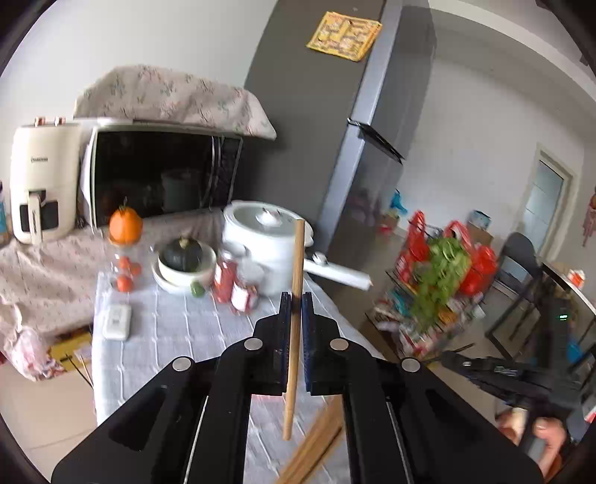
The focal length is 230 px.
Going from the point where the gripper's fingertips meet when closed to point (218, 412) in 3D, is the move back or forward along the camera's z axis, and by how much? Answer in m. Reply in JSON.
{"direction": "back", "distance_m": 0.084}

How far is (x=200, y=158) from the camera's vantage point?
568mm

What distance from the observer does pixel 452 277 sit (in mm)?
452

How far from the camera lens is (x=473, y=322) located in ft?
4.288

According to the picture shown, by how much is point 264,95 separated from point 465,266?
2.956 feet

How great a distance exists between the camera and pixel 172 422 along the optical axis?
0.042 metres

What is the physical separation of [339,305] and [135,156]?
1.068 metres

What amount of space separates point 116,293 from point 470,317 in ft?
3.391

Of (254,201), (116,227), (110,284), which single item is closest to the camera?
(116,227)

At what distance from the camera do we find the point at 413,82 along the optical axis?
75.7 cm

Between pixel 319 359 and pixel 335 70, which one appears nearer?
pixel 319 359

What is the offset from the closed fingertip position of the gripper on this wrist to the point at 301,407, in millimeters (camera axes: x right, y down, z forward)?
(6, 259, 204)

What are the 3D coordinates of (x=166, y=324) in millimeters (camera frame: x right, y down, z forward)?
(-274, 170, 401)

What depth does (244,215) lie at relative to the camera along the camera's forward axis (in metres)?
0.575

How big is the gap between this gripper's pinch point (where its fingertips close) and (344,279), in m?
0.498

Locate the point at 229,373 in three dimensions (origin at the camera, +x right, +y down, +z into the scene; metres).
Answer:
(-0.022, 0.041, 0.062)

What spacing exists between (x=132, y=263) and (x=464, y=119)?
319.2cm

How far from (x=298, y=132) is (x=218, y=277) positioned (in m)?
0.550

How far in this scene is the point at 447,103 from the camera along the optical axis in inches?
77.64

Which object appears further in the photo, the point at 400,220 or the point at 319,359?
the point at 400,220

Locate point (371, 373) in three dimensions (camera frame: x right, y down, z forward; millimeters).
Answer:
(24, 43, 64)

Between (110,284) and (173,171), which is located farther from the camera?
(173,171)

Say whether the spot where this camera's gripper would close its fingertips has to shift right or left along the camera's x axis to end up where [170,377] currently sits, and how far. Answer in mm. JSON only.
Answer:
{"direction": "left", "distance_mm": 42}

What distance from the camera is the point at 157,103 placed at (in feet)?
1.206

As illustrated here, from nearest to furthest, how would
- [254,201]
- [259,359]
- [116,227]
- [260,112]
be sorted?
[259,359] < [116,227] < [260,112] < [254,201]

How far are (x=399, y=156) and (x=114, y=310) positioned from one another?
1312 mm

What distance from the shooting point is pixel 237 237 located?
513 mm
